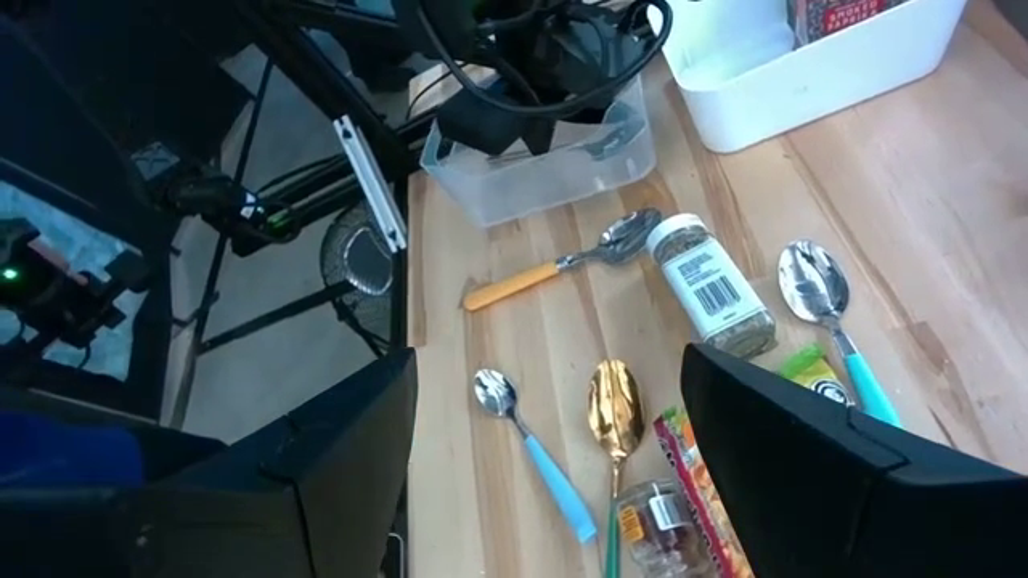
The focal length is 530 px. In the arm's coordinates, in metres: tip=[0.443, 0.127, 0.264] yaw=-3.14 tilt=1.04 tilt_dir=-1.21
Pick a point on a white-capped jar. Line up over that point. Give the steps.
White-capped jar: pixel (726, 310)
Spot straight below the gripper: (764, 534)
Offset right in the picture ≈ 0.014 m, after correcting for the viewing angle (in raw pixels, the point is left of the landing spot)
Offset up in the picture ≈ 0.124 m
Picture right, in the arm's axes = (cos(yaw), sin(yaw)) = (cos(-3.14), sin(-3.14)) = (-1.000, -0.002)
Picture up, in the arm's axes = (-sin(yaw), cos(yaw)) = (0.002, -1.000)
Move = offset right * picture right + offset up * picture up = 0.014 * (-1.000, -0.002) + 0.124 * (0.002, -1.000) = (-0.014, -0.124) m
Target = tip + move = (0.443, 0.127) + (-0.014, -0.124) = (0.429, 0.003) m
Length of the move = sqrt((-0.014)^2 + (-0.124)^2) = 0.125 m
Lined up to begin with (within 0.02 m)? 0.125 >= 0.02, so no
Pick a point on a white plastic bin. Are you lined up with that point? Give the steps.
White plastic bin: pixel (508, 185)
Spot straight below the gripper: (764, 534)
Offset right in the picture ≈ -0.135 m
Offset up in the picture ≈ 0.287 m
Picture right, in the arm's axes = (cos(yaw), sin(yaw)) = (cos(-3.14), sin(-3.14)) = (-1.000, -0.002)
Picture up, in the arm's axes = (-sin(yaw), cos(yaw)) = (0.002, -1.000)
Move = offset right * picture right + offset up * picture up = -0.135 * (-1.000, -0.002) + 0.287 * (0.002, -1.000) = (0.136, -0.287) m
Target = tip + move = (0.443, 0.127) + (0.136, -0.287) = (0.579, -0.160) m
Length of the move = sqrt(0.136^2 + (-0.287)^2) = 0.318 m
Lined up (within 0.02 m)? 0.318 >= 0.02, so no
